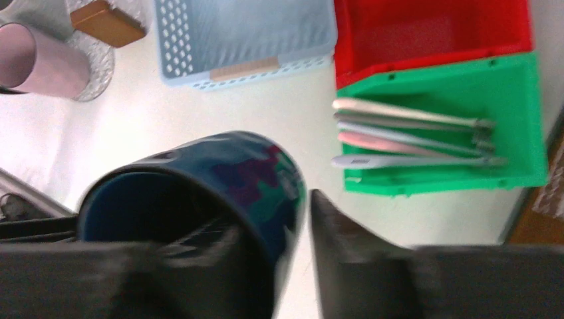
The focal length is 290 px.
How far back from the lens is pixel column 390, row 95?
32.9 centimeters
How far back from the lens is pixel column 234, row 76?
31.9 centimeters
How far back from the lens is pixel column 207, row 127?
41.4 centimeters
How far back from the lens is pixel column 473, row 143?
32.6 centimeters
How far back from the lens is pixel column 111, row 155?
45.5 centimeters
How far back from the lens is pixel column 415, row 72?
27.2 centimeters
Please give distance of pixel column 234, row 76 from pixel column 111, row 155.
27.4 centimeters
